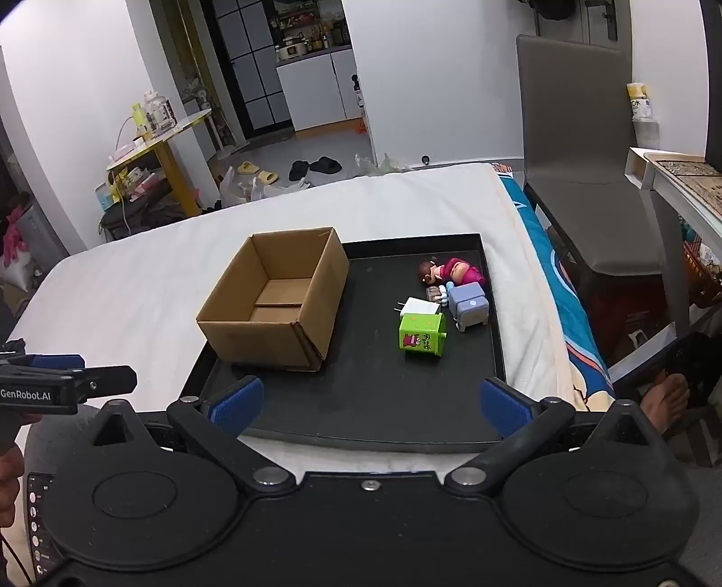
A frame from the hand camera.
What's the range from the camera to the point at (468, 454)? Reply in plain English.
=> Looks like 0.32 meters.
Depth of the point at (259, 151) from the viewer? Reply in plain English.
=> Somewhere near 2.65 meters.
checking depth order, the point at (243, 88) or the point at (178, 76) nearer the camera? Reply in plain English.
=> Going with the point at (178, 76).
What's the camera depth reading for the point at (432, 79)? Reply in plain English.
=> 1.34 meters from the camera.
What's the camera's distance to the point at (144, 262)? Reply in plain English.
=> It's 0.78 meters away.
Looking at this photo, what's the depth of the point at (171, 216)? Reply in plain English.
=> The camera is 1.63 meters from the point at (171, 216).
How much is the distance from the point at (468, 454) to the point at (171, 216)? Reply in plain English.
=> Straight line: 1.91 meters.
